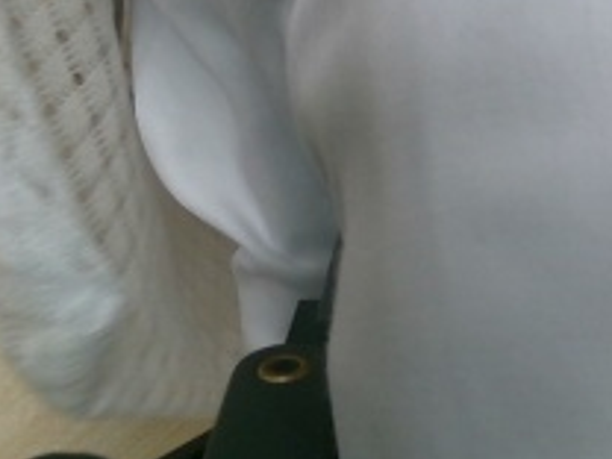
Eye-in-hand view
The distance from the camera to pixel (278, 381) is 87 millimeters.
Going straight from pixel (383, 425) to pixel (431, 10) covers 39 millimeters.
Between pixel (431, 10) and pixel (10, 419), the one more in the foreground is pixel (431, 10).
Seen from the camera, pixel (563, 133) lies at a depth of 51 millimeters.
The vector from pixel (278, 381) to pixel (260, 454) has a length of 16 millimeters.
